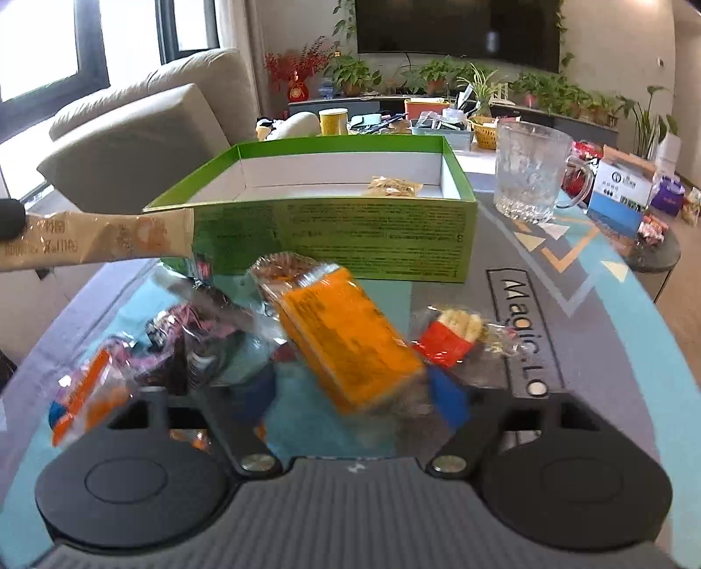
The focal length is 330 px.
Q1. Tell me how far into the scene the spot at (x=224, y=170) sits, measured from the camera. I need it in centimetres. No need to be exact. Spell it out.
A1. thirty-seven centimetres

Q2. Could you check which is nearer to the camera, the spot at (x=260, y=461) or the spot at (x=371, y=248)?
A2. the spot at (x=260, y=461)

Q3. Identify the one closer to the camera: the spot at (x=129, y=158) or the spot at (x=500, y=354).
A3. the spot at (x=500, y=354)

